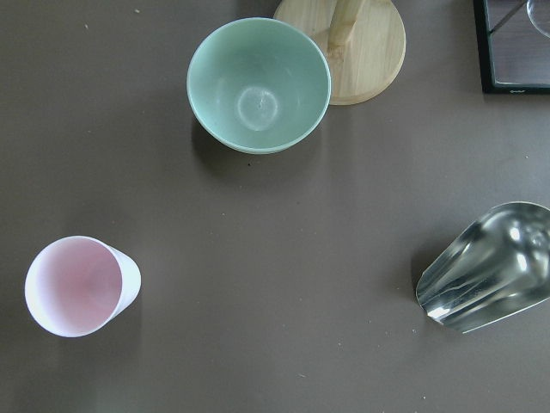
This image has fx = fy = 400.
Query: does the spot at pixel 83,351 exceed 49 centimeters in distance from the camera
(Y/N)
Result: N
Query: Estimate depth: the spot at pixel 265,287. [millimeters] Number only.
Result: 395
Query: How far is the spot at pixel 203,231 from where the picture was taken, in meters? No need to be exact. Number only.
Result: 0.40
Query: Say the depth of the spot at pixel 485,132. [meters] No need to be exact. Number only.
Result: 0.43
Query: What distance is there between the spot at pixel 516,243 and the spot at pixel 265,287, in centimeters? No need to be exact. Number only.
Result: 25
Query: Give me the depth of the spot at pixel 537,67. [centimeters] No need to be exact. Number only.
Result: 44
